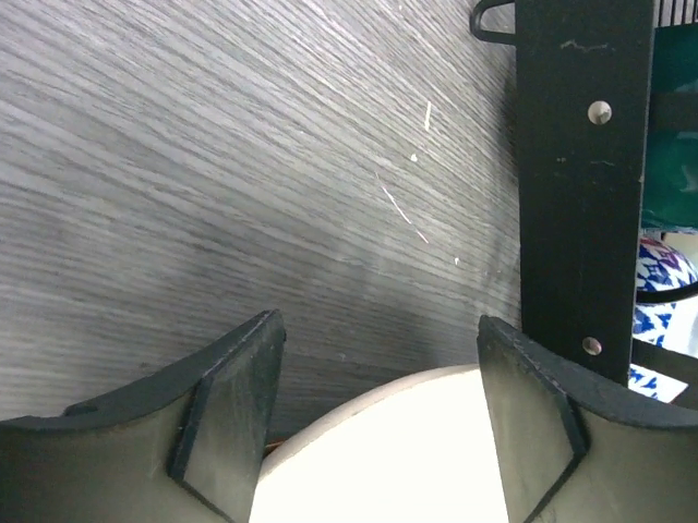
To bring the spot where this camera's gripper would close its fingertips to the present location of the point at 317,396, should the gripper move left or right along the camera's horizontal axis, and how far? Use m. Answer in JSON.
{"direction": "left", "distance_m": 0.021}

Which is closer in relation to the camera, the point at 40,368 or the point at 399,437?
the point at 40,368

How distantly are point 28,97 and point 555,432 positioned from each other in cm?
12.9

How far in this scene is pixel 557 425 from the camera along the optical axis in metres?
0.075

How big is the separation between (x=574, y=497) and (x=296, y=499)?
9.2cm

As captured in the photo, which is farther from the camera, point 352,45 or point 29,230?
point 352,45

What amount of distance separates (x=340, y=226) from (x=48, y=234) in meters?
0.087

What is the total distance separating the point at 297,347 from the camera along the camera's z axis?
0.170 metres

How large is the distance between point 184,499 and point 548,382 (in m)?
0.065

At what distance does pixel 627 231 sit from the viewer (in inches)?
6.37

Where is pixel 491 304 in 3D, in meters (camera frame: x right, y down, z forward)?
(0.074, 0.022, 0.240)

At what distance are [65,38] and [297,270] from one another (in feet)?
0.288

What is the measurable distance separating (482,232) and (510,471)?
0.137 m

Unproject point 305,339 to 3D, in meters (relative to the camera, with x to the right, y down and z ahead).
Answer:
(-0.015, 0.028, 0.171)

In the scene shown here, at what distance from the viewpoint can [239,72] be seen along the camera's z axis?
0.137 metres

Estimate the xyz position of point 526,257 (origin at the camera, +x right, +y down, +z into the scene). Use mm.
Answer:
(79, -2, 203)

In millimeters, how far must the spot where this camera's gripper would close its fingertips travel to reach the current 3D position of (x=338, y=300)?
31

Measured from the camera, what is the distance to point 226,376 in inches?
3.82

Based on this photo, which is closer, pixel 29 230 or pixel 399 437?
pixel 29 230

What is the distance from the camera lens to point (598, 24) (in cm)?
15.0

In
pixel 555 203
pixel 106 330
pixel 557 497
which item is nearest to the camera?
pixel 557 497

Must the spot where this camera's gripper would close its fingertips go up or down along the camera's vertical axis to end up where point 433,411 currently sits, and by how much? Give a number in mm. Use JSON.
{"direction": "down", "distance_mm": 35}

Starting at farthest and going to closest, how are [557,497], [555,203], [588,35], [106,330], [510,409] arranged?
[555,203], [588,35], [106,330], [510,409], [557,497]

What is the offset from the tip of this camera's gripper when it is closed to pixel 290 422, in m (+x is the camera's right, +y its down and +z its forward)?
(-0.030, 0.040, 0.025)

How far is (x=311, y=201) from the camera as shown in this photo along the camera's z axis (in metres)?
0.161

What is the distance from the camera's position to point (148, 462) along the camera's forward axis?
6.6 centimetres

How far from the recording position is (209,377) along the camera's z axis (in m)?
0.092
